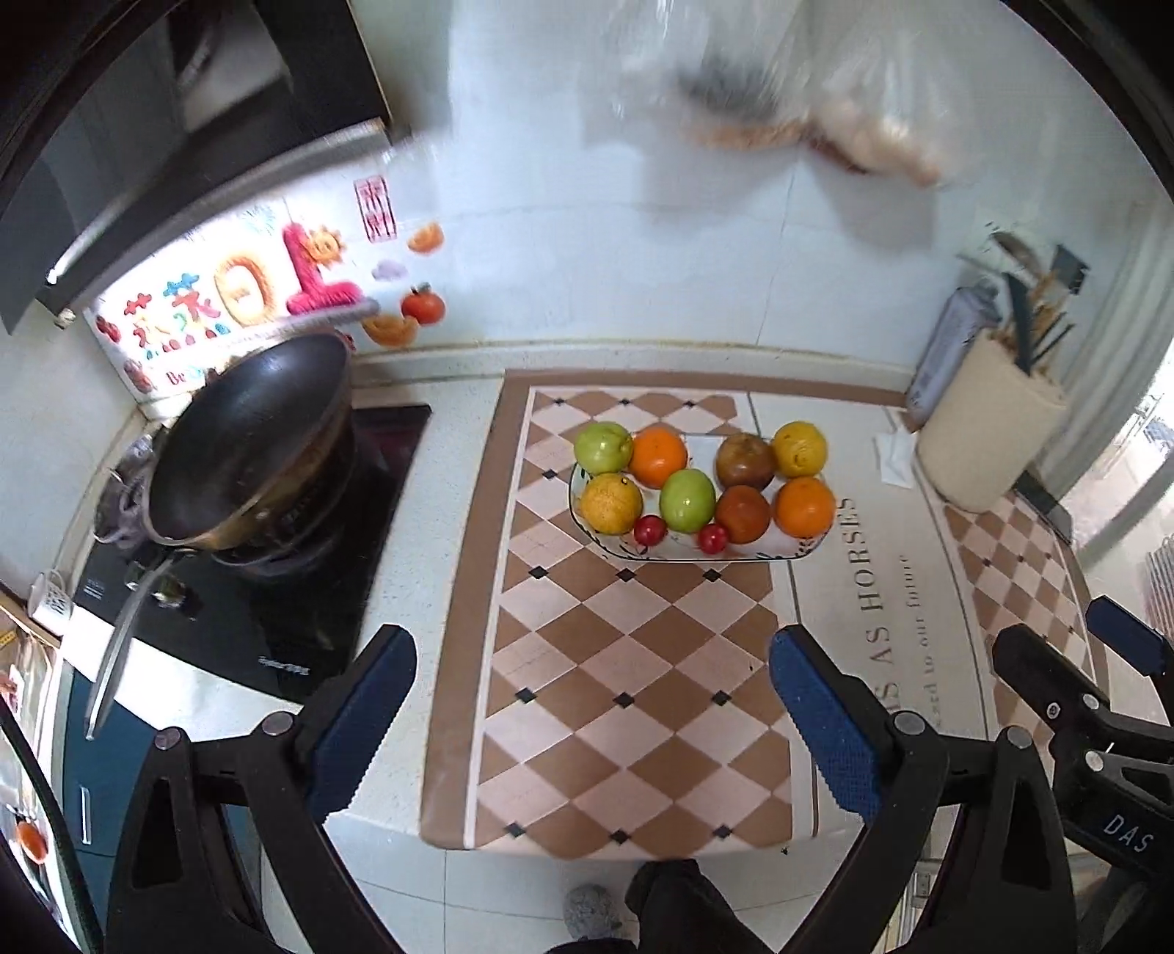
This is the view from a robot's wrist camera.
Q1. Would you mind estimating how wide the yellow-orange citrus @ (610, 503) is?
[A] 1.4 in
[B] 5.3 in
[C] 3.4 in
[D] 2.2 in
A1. D

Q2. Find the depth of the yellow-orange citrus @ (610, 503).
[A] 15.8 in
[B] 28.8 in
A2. A

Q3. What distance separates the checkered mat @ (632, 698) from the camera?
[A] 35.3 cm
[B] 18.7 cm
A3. A

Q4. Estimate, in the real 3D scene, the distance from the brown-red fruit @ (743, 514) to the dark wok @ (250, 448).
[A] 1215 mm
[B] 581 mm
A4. B

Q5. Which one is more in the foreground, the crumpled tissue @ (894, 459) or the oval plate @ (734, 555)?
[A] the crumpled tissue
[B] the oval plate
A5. B

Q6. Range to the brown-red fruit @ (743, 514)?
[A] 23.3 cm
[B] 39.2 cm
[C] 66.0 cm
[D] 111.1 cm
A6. B

